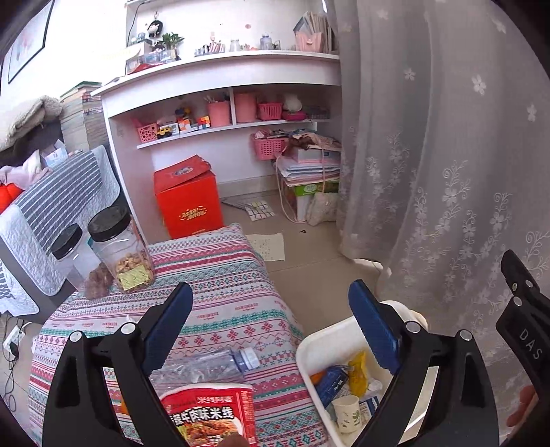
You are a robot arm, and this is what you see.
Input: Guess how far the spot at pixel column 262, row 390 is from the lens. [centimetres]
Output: About 22.9 centimetres
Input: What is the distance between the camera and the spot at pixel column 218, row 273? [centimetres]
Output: About 41.4 centimetres
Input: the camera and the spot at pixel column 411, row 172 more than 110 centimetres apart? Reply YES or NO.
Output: NO
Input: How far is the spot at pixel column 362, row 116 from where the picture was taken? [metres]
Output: About 0.500 metres
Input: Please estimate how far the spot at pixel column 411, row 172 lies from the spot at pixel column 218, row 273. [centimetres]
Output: About 55.7 centimetres
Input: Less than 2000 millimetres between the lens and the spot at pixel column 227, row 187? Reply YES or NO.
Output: YES
